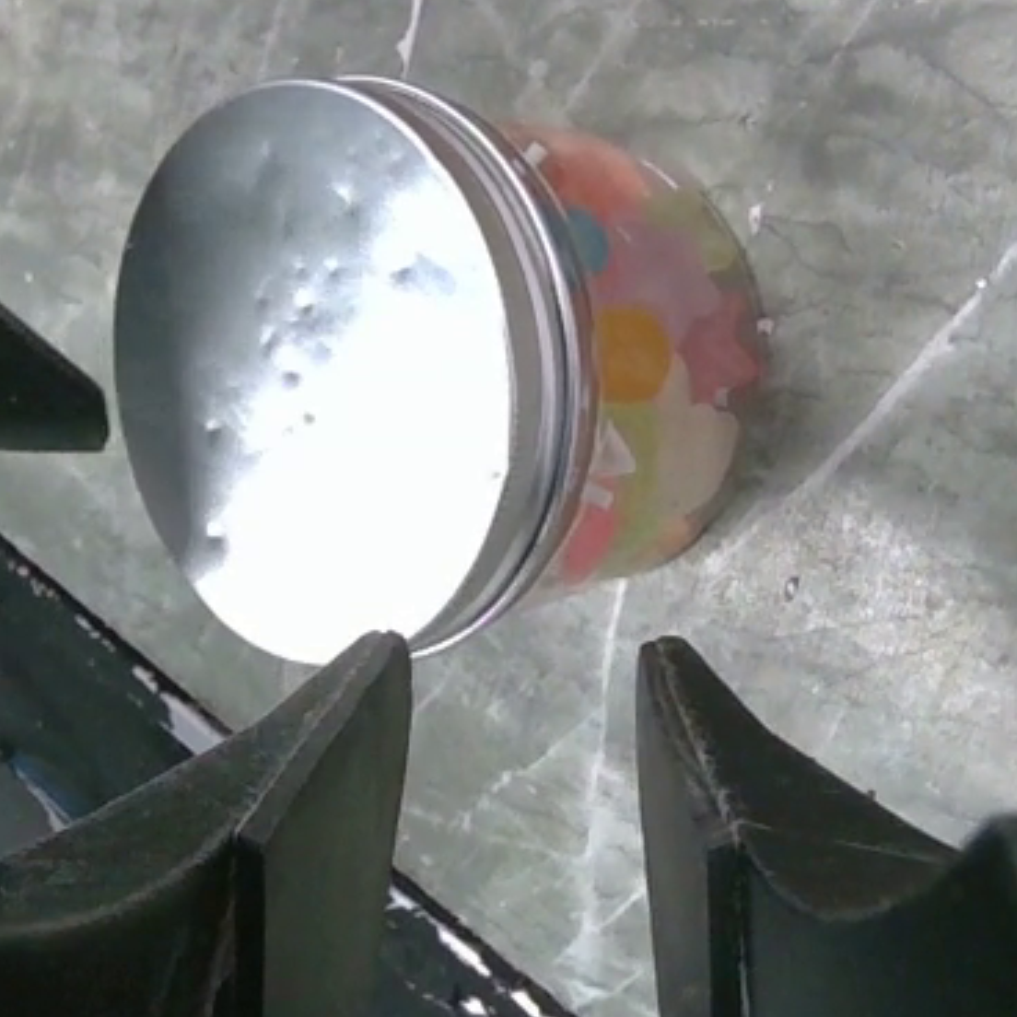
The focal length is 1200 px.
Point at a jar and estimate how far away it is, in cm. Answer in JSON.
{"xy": [446, 333], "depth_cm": 15.0}
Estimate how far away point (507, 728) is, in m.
0.25
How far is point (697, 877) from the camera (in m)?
0.08
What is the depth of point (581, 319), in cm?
15.3
